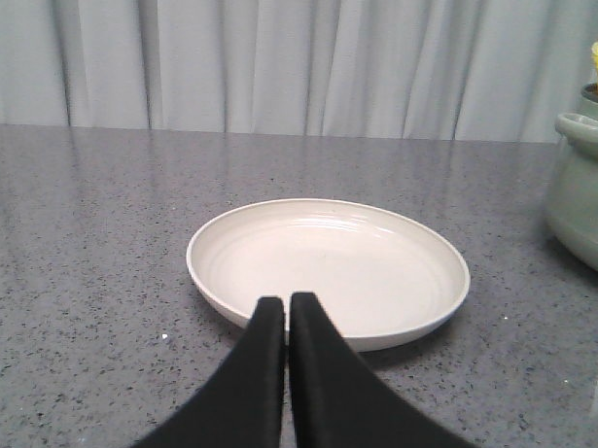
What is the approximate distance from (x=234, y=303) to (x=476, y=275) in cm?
19.7

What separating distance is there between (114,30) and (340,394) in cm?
75.2

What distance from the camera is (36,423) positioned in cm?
23.9

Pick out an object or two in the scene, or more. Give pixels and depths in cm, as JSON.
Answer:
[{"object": "cream plate", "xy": [329, 265], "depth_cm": 38.0}, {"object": "grey counter", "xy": [82, 285], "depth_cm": 35.0}]

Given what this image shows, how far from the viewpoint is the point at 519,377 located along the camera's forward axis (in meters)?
0.29

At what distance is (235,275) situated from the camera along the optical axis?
1.169 feet

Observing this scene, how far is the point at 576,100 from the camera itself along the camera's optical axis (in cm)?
79.0

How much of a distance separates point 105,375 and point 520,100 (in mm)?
739

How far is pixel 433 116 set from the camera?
30.81 inches

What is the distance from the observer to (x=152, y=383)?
0.878 feet

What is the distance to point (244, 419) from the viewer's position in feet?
0.22

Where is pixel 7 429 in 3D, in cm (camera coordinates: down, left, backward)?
(9.9, 14.1, -23.5)

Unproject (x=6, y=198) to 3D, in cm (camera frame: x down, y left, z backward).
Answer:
(-2.6, 30.0, -48.9)

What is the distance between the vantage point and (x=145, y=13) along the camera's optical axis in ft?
2.31

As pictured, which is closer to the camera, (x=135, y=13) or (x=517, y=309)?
(x=517, y=309)

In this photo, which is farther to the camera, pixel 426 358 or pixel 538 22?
pixel 538 22

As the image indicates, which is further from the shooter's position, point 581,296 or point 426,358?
point 581,296

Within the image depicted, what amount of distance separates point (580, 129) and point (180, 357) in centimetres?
30.3
